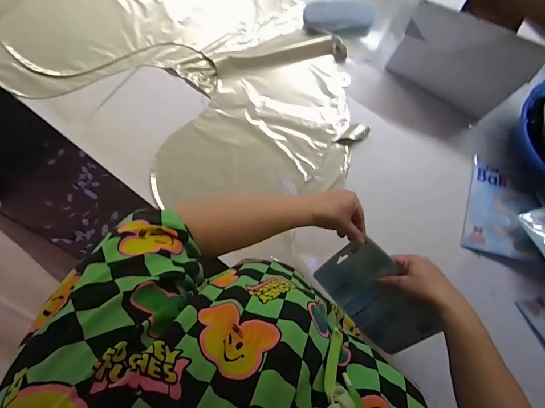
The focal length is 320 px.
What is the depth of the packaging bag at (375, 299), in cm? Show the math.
Opposite edges: (339, 250), (420, 341)
Real size ≈ 20.4 cm
Apparent size = √((420 − 339)² + (341 − 250)²) = 122 px
Distance from the camera = focal length × real size ÷ apparent size = 320 × 20.4 ÷ 122 = 53.5 cm
